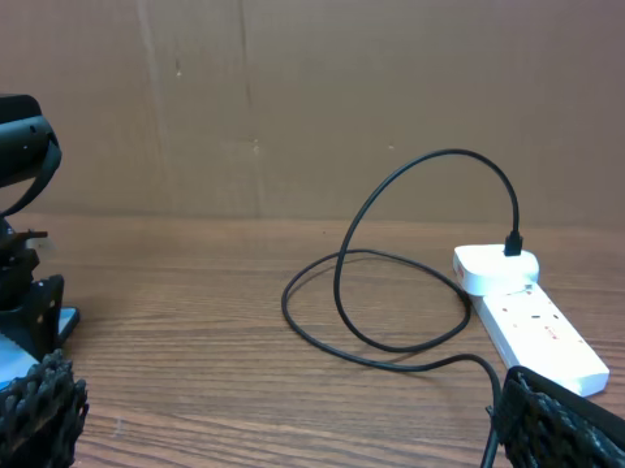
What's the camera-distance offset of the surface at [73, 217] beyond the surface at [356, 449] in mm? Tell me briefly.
398 mm.

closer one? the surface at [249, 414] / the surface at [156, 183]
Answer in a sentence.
The surface at [249, 414] is closer to the camera.

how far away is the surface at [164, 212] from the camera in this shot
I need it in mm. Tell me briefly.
Maybe 678 mm.

